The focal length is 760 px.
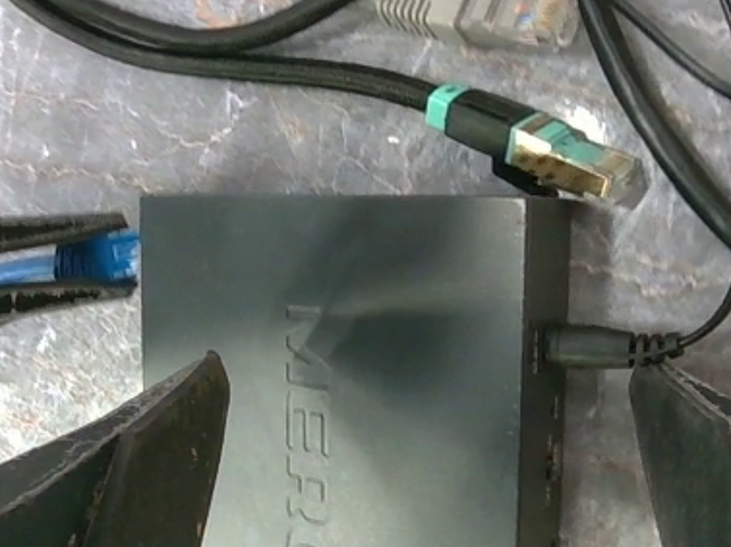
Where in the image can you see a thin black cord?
(598, 348)

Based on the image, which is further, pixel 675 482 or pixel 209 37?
pixel 209 37

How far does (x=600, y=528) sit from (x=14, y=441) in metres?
0.20

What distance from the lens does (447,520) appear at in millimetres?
146

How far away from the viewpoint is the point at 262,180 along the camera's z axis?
7.84 inches

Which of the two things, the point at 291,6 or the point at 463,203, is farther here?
the point at 291,6

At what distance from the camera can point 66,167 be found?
241 millimetres

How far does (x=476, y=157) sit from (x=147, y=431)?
0.09 metres

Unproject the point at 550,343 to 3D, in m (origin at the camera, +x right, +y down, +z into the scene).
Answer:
(0.036, 0.013, 0.143)

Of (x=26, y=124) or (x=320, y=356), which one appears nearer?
(x=320, y=356)

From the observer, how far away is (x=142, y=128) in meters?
0.22

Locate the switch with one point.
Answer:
(347, 391)

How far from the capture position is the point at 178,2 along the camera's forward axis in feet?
0.69

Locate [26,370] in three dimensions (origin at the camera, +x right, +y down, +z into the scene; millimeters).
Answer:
(-110, 32, 258)

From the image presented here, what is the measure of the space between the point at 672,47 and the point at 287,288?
92mm

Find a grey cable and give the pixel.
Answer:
(482, 12)

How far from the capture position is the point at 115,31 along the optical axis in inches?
8.60

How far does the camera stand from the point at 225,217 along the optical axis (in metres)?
0.17

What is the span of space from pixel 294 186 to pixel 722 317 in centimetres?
10.6

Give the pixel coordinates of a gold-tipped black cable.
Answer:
(569, 159)

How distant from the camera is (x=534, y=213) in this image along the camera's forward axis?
0.449 feet
